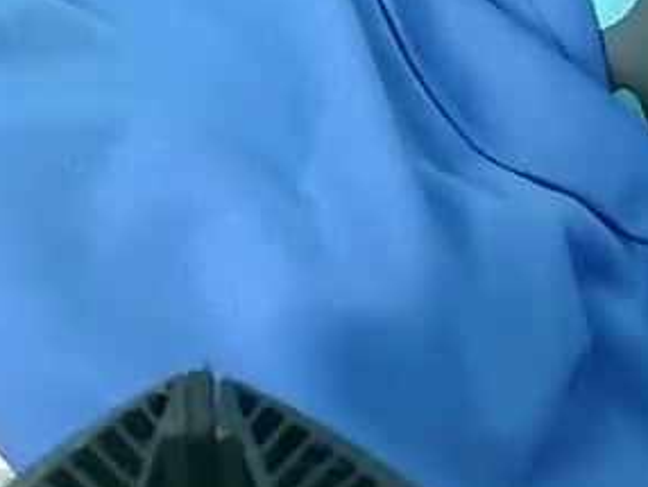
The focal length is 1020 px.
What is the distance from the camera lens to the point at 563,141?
0.189m

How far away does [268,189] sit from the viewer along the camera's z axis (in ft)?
0.571

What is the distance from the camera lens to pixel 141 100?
17.8cm

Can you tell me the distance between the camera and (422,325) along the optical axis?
0.541 feet

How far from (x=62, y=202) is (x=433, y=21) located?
7.8 cm

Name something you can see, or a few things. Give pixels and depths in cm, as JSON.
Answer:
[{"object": "blue shirt", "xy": [236, 139], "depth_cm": 17.8}]

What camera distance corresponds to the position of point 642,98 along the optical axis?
218 millimetres

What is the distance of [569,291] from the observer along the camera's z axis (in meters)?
0.171

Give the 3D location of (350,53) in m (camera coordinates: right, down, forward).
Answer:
(0.005, -0.034, 0.182)

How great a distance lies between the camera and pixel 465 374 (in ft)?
0.533

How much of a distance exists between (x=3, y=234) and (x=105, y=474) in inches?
2.44

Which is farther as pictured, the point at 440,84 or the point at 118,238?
the point at 440,84

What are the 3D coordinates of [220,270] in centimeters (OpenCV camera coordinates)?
(-1.7, 0.4, 16.6)

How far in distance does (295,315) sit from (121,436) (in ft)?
0.177

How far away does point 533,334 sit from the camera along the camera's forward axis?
0.546 feet

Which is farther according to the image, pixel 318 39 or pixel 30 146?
pixel 318 39

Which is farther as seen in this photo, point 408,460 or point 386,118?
point 386,118
